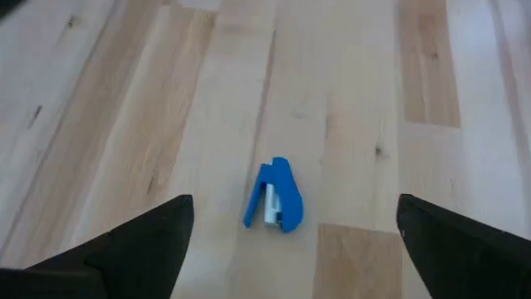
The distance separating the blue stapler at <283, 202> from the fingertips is 0.044 meters.
